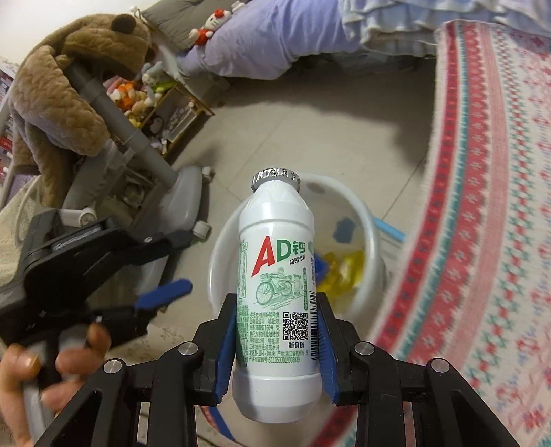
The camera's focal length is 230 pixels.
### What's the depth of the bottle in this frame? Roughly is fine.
About 3 inches.

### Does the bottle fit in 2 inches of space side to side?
yes

